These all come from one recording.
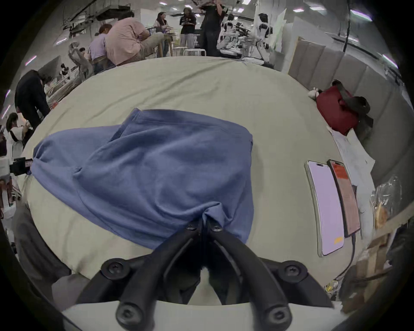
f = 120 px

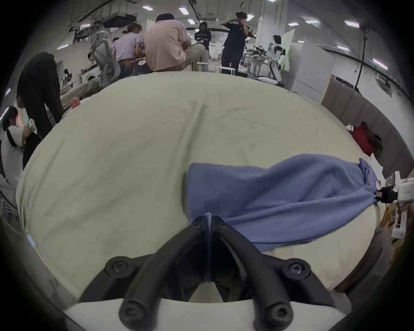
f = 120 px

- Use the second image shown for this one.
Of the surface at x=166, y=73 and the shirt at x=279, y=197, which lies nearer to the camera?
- the shirt at x=279, y=197
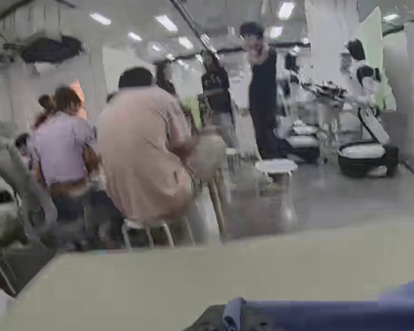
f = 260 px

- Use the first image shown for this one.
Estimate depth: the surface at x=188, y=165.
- 5.2 inches
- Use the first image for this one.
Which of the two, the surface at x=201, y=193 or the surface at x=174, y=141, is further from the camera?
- the surface at x=174, y=141
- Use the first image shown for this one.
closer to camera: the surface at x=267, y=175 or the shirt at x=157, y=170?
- the shirt at x=157, y=170
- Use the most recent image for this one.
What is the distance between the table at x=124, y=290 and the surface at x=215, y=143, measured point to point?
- 36.5 inches
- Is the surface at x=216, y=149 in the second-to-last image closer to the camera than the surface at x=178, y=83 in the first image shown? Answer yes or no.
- yes
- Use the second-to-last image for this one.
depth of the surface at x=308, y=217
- 4.5 inches
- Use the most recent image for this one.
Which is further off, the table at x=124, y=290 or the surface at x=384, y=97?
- the surface at x=384, y=97
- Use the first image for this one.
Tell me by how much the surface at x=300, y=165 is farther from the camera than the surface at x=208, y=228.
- 2.9 inches
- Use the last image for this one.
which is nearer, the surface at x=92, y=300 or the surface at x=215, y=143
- the surface at x=92, y=300
